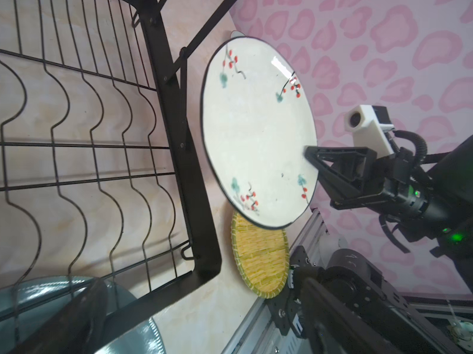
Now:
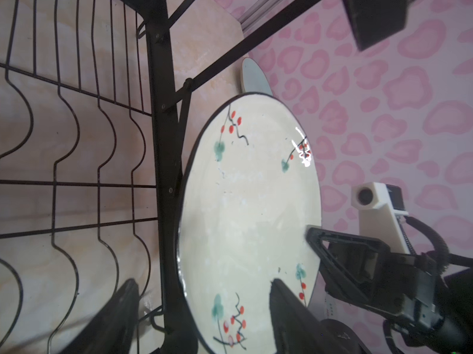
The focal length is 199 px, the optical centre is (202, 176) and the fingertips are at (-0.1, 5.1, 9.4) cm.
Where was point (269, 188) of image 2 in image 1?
[267, 112]
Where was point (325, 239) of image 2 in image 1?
[320, 154]
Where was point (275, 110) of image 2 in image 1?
[265, 51]
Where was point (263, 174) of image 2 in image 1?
[260, 101]
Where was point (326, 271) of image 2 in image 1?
[324, 179]
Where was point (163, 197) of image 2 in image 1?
[176, 153]
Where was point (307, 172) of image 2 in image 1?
[299, 103]
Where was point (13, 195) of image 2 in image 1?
[65, 159]
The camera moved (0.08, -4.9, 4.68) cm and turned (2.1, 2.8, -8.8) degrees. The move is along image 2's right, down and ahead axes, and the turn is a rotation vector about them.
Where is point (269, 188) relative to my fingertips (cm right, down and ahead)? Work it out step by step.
In image 1: (267, 112)
Lens distortion: small, but non-square pixels can throw off triangulation
Estimated depth ≈ 18.3 cm
Right of the camera = (x - centre x) · depth / focal length = (269 - 202) · 18.3 / 199 = 6.2 cm
Down from the camera = (y - centre y) · depth / focal length = (188 - 176) · 18.3 / 199 = 1.1 cm
Offset = (right, down, depth) - fingertips = (6.2, 1.1, 18.3) - (-0.1, 5.1, 9.4) = (6.3, -4.0, 8.9) cm
Between the fingers? no
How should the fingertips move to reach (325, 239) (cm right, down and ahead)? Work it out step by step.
In image 1: (320, 154)
Lens distortion: small, but non-square pixels can throw off triangulation
Estimated depth ≈ 21.9 cm
Right of the camera ≈ 13.6 cm
Down from the camera ≈ 6.5 cm
Offset = (right, down, depth) - fingertips = (13.6, 6.5, 21.9) - (-0.1, 5.1, 9.4) = (13.7, 1.4, 12.5) cm
Between the fingers? no
